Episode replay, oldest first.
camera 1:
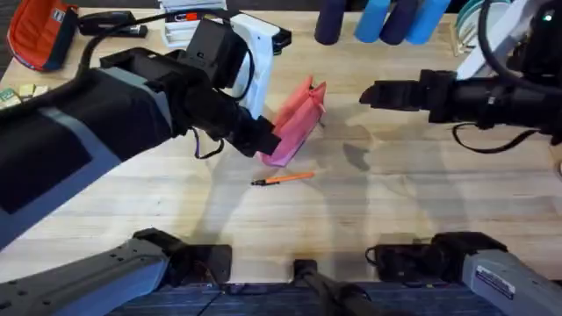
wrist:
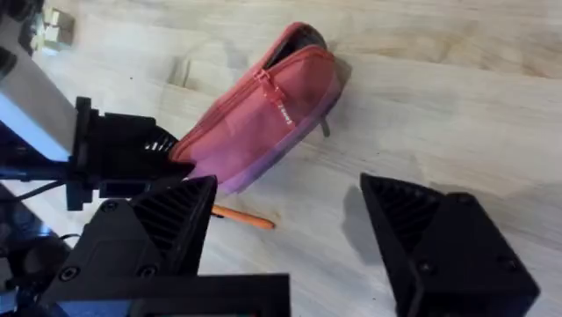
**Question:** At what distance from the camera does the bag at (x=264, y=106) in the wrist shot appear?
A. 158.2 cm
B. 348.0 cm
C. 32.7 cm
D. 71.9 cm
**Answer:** C

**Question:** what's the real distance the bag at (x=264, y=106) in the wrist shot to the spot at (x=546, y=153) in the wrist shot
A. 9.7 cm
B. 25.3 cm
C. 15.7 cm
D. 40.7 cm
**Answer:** B

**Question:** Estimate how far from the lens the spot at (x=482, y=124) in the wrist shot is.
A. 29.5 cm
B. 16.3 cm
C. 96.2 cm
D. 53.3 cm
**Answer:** A

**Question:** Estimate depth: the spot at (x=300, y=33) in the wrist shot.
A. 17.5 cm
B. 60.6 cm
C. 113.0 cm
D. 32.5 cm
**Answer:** D

